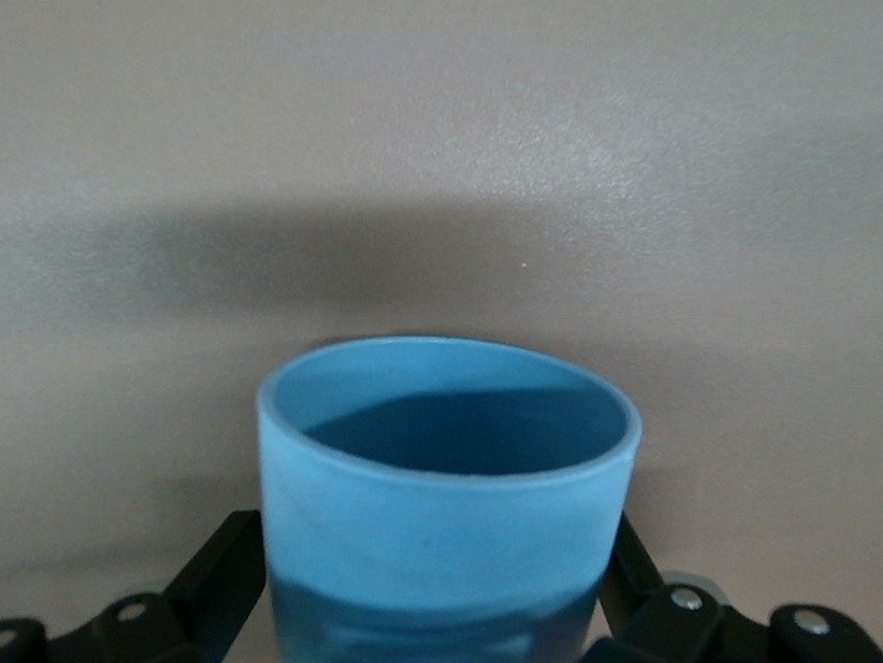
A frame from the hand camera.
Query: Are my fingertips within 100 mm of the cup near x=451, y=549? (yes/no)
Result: yes
